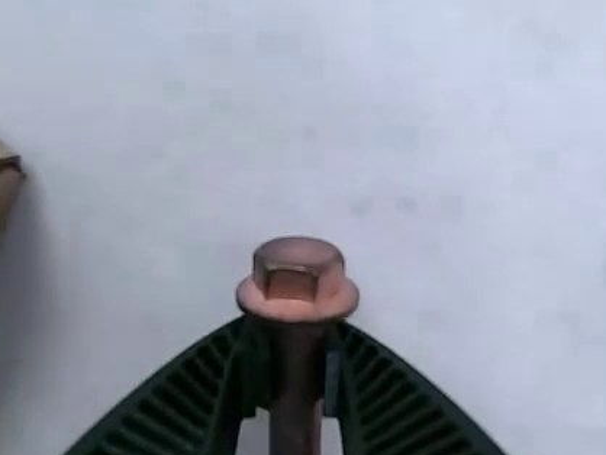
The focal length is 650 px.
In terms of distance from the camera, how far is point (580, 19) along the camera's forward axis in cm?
13.2

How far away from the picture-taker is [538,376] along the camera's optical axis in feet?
0.48

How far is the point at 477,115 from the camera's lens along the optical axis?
0.453 feet

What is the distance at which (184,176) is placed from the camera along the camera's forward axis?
149mm

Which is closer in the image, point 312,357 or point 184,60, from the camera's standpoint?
point 312,357

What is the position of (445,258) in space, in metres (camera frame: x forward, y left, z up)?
(0.144, -0.032, -0.007)

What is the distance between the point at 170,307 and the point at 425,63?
0.08m

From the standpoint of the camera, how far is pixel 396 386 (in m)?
0.11

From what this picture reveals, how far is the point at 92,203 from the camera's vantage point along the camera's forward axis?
15.3 cm

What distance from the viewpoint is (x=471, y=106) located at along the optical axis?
0.452ft

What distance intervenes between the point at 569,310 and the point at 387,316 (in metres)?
0.04

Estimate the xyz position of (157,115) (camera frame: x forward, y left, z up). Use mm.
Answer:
(147, 32, 25)

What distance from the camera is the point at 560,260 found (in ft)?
0.46

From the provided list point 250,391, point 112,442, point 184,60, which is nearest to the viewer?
point 112,442

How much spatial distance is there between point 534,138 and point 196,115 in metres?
0.07

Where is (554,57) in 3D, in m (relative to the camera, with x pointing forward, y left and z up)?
(0.134, -0.052, 0.035)

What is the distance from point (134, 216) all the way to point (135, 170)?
1.1 centimetres

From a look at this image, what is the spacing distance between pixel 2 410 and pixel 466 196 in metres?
0.12

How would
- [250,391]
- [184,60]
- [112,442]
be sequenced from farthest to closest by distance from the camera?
[184,60] → [250,391] → [112,442]

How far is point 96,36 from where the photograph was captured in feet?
0.48

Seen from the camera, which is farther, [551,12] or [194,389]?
[551,12]

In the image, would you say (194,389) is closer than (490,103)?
Yes
